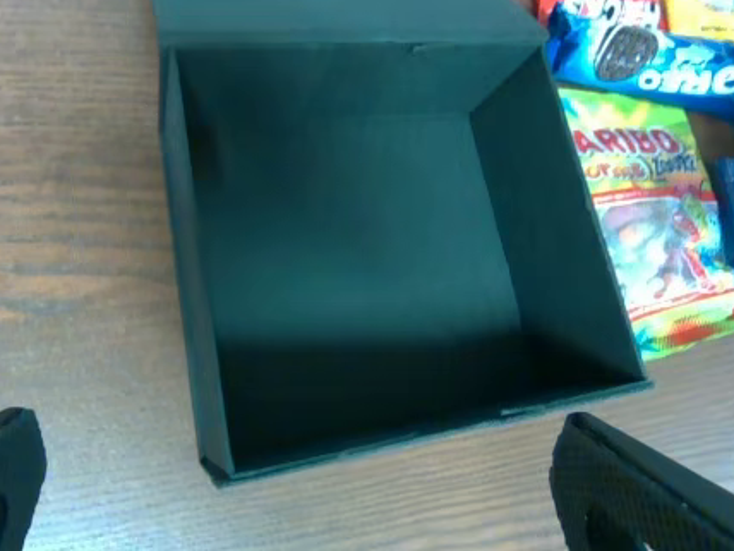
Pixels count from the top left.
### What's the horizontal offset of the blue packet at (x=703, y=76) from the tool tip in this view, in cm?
From here, 27.9 centimetres to the right.

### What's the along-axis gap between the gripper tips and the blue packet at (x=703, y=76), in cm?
31.6 centimetres forward.

